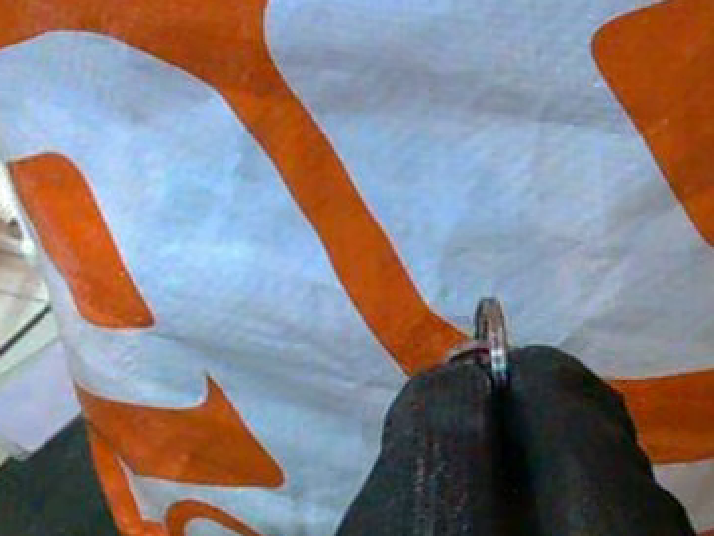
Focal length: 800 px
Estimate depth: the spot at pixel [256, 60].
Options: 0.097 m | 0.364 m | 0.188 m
0.188 m
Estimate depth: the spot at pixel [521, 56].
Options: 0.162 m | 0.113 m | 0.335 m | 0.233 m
0.162 m
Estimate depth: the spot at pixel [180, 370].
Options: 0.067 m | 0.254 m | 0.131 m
0.254 m
